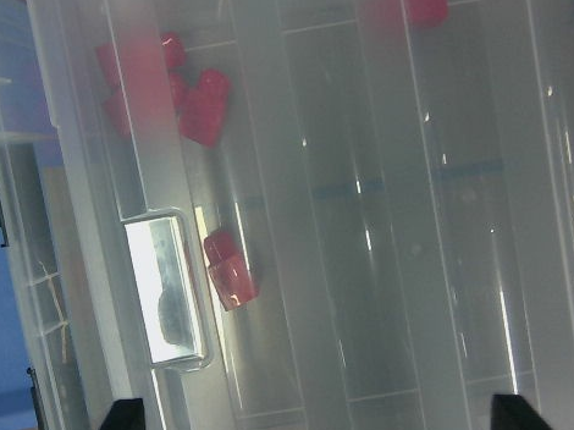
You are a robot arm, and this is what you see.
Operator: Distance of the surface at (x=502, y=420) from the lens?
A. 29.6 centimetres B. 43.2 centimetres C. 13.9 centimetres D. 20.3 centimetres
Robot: C
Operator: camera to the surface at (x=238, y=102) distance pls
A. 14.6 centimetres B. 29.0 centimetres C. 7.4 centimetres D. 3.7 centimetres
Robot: B
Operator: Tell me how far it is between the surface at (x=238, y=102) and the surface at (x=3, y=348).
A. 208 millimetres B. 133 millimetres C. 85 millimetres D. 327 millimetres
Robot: D
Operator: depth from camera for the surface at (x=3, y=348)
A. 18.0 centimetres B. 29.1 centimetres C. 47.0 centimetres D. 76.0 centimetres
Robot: C
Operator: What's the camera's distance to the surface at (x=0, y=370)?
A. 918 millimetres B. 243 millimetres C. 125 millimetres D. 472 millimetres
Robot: D
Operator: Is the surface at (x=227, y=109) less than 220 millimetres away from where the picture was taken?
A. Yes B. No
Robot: B
